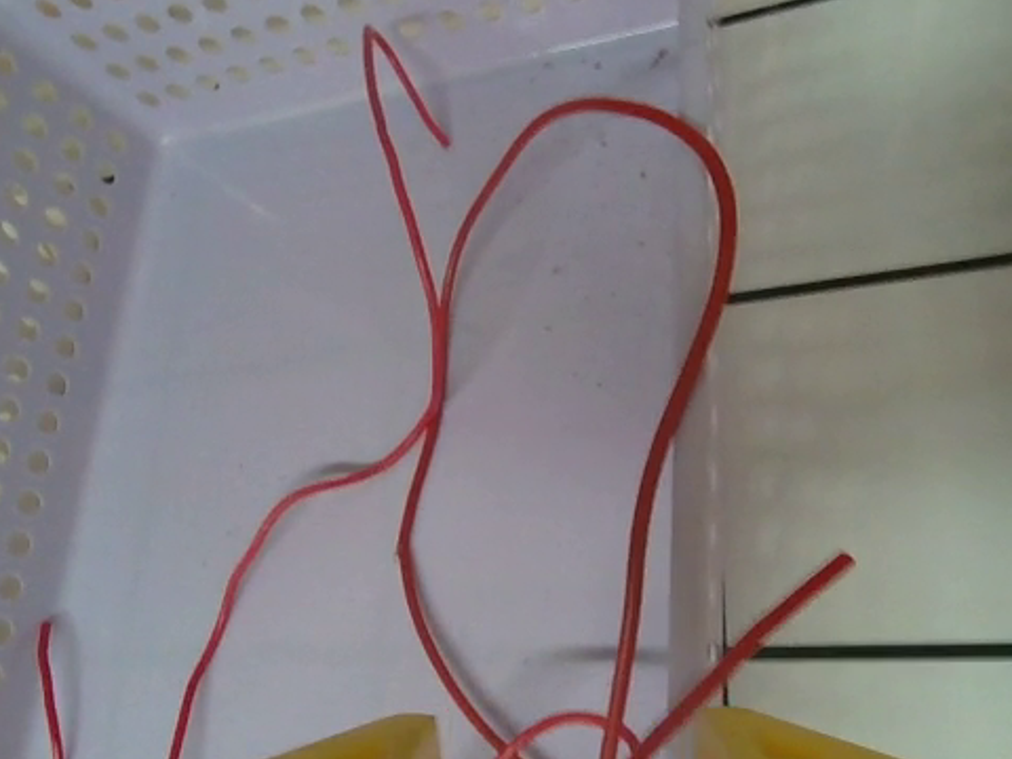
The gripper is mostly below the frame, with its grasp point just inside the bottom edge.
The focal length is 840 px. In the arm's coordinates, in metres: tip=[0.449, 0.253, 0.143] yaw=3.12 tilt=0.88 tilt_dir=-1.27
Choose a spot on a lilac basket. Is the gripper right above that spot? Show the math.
Lilac basket: pixel (3, 355)
Where the gripper would land: (750, 752)
Error right in the picture ~ -0.218 m
Error up in the picture ~ 0.123 m
Picture right, in the arm's axes = (cos(yaw), sin(yaw)) = (cos(3.12), sin(3.12)) = (-1.000, 0.022)
Picture up, in the arm's axes = (-sin(yaw), cos(yaw)) = (-0.022, -1.000)
Move = error right * picture right + error up * picture up = -0.218 * (-1.000, 0.022) + 0.123 * (-0.022, -1.000) = (0.215, -0.128) m
Goal = tip + move = (0.449, 0.253) + (0.215, -0.128) = (0.664, 0.125) m
Distance to move = sqrt(0.215**2 + (-0.128)**2) = 0.250 m
Lined up (within 0.02 m)? 0.250 >= 0.02, so no
